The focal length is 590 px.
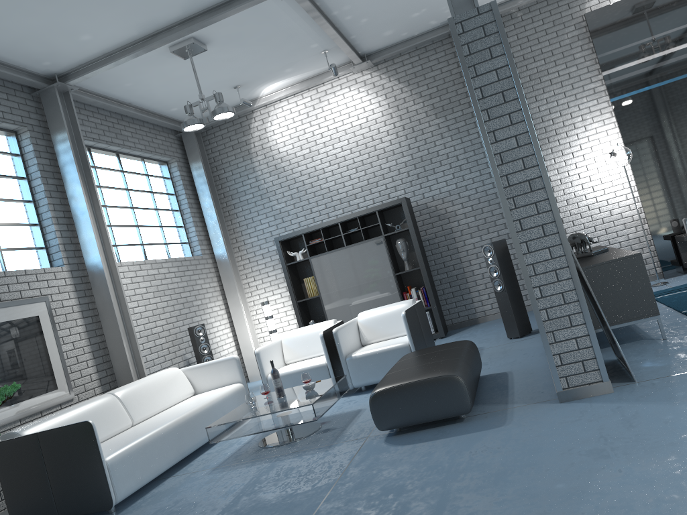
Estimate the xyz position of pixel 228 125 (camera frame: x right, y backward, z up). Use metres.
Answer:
(-1.76, -9.11, 2.02)

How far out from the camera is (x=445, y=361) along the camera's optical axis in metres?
4.20

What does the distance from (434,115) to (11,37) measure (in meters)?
5.14

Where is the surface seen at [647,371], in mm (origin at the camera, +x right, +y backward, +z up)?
(1942, -3798, -730)

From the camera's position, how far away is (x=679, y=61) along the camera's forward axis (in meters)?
7.27

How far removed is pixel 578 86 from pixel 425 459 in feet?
20.0

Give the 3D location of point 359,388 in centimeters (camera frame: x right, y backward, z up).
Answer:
(16, -597, -132)

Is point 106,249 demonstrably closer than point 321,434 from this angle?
No

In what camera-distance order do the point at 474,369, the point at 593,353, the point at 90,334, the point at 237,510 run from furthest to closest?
the point at 90,334 → the point at 474,369 → the point at 593,353 → the point at 237,510

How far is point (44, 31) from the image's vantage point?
5402mm

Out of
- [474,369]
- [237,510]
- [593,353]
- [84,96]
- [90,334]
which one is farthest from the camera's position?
[84,96]

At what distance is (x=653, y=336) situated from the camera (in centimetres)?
466

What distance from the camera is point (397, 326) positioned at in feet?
20.1

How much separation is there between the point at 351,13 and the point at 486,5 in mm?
3453

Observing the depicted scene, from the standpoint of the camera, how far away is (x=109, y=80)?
6.77 metres

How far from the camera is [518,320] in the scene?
6247mm

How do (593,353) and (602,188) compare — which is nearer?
(593,353)

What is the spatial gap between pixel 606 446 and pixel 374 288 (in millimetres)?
5254

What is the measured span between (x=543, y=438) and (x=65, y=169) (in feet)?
17.6

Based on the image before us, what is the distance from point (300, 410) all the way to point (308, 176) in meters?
4.71

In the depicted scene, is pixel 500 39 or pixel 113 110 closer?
pixel 500 39

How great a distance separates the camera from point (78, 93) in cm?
672

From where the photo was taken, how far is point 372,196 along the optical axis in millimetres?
8531
